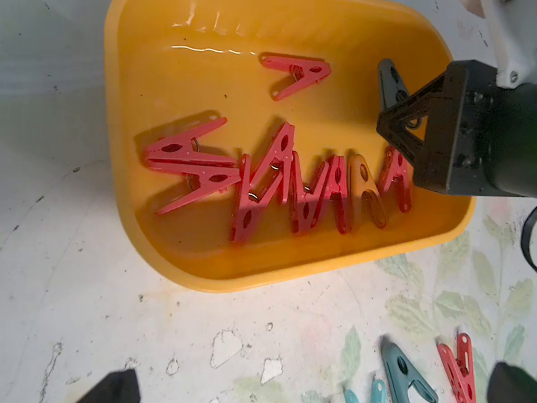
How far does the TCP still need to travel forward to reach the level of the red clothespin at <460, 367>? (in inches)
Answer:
Ignoring sideways offset, the red clothespin at <460, 367> is ahead of the fingertips along the approach axis by 6.0 inches.
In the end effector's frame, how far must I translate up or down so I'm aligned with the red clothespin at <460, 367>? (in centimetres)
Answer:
The up/down offset of the red clothespin at <460, 367> from the tool axis, in the tool frame, is 20.8 centimetres down.
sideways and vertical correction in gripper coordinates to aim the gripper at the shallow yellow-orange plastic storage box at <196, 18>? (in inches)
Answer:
To line the gripper up with the shallow yellow-orange plastic storage box at <196, 18> in its own frame, it should move 3.0 inches left and 2.1 inches up.
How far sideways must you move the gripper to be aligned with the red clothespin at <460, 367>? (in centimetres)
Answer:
The horizontal offset in the image from the tool tip to the red clothespin at <460, 367> is 12.7 centimetres right.
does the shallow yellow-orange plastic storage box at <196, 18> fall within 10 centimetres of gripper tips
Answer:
no
